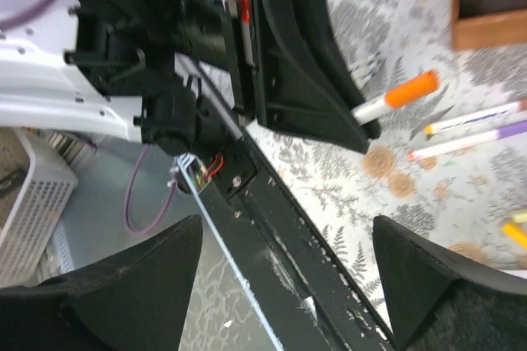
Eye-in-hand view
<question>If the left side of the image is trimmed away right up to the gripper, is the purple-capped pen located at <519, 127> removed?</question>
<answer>No</answer>
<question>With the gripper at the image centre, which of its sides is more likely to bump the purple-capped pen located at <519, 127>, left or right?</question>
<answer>Right</answer>
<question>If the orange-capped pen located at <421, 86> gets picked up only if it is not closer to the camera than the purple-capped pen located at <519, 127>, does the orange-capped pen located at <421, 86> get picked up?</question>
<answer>No</answer>
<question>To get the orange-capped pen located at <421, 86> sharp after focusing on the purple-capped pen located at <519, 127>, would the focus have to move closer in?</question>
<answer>Yes</answer>
